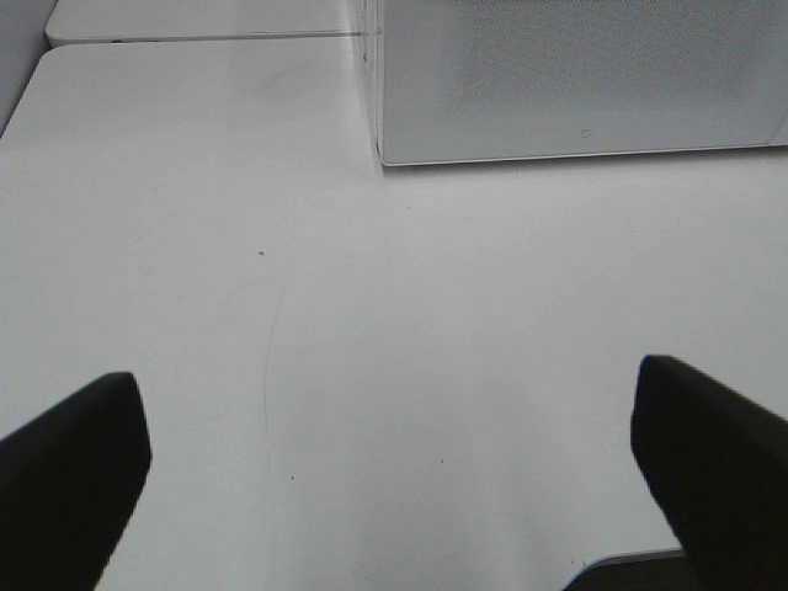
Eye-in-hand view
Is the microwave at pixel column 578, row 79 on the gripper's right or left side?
right
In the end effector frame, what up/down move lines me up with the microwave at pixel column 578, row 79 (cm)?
4.1cm up
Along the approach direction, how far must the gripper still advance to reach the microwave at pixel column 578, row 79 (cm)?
about 40.2cm
